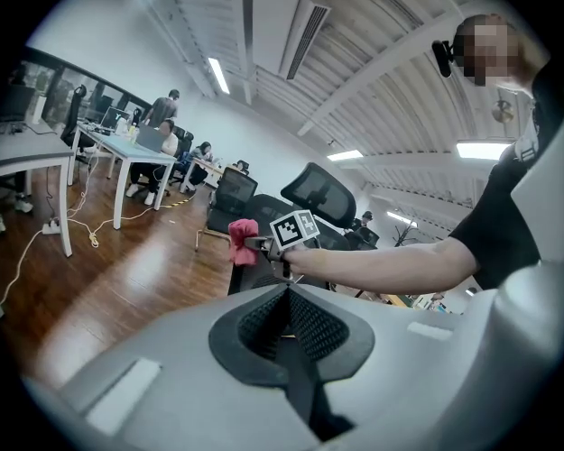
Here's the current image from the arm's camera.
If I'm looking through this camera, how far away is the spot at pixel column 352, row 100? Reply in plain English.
The spot at pixel column 352, row 100 sits 1.57 m from the camera.
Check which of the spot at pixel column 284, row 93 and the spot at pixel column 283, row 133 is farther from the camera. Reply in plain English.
Of the spot at pixel column 284, row 93 and the spot at pixel column 283, row 133, the one farther from the camera is the spot at pixel column 283, row 133.
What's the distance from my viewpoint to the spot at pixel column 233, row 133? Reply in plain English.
Along the camera's viewing axis, the spot at pixel column 233, row 133 is 3.18 m out.
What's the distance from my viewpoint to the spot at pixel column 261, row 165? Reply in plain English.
The estimated depth of the spot at pixel column 261, row 165 from the camera is 3.58 m.
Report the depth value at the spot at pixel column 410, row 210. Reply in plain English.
Seen from the camera, the spot at pixel column 410, row 210 lies at a depth of 3.37 m.
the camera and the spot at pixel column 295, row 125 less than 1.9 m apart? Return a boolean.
False
